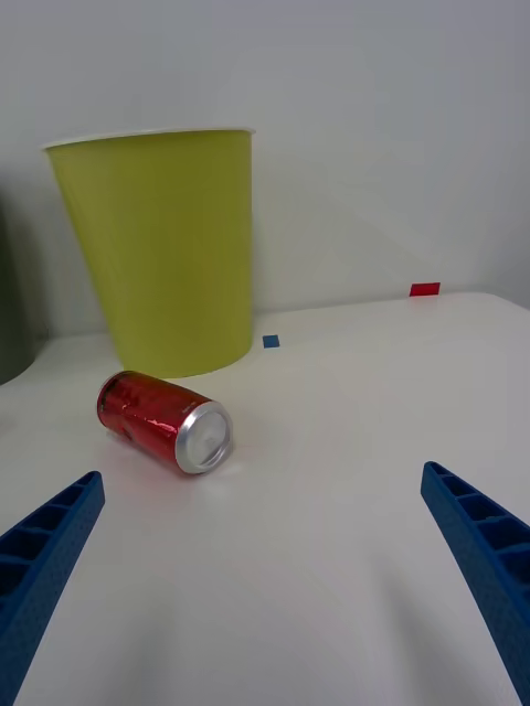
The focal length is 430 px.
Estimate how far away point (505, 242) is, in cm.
61.3
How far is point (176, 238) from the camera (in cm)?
38.7
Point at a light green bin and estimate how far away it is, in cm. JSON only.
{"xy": [165, 255], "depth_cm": 39.1}
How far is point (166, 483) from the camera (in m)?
0.303
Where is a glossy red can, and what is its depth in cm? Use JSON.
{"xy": [166, 419], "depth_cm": 29.4}
